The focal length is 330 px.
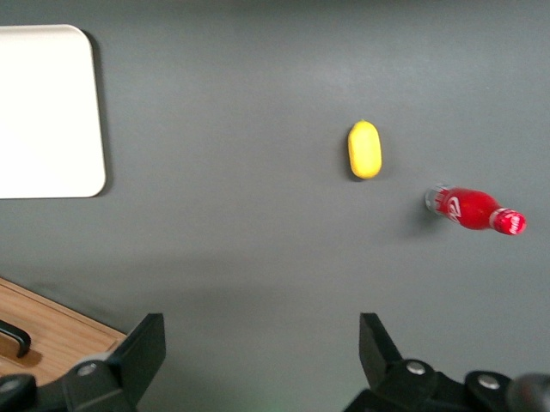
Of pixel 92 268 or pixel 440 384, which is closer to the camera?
pixel 440 384

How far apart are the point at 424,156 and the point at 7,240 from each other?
708 mm

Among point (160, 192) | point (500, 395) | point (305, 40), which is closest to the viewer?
point (500, 395)

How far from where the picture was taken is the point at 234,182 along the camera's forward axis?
53.6cm

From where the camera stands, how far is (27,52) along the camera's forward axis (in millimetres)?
501

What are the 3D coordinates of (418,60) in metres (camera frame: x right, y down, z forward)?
(0.214, -0.223, 0.502)

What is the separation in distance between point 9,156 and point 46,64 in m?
0.160

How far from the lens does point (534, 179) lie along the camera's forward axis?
1.744ft

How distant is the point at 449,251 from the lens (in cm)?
55.3

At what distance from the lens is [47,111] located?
1.693ft

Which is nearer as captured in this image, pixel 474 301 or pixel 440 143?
pixel 440 143

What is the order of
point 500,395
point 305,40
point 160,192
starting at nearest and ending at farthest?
point 500,395, point 305,40, point 160,192

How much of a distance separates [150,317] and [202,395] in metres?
0.565

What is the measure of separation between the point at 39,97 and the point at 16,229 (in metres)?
0.224

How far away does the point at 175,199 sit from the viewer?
0.541m

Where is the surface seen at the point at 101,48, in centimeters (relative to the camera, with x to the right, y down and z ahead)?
(-27.0, -24.2, 50.0)

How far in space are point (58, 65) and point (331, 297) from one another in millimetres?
572

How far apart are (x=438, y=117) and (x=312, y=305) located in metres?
0.371

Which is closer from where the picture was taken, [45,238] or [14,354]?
[14,354]

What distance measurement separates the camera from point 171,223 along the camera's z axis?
0.549 meters

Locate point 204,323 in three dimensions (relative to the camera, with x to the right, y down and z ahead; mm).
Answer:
(-131, 205, 579)

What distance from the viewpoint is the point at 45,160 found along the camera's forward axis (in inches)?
20.88

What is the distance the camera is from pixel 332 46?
49.9 centimetres
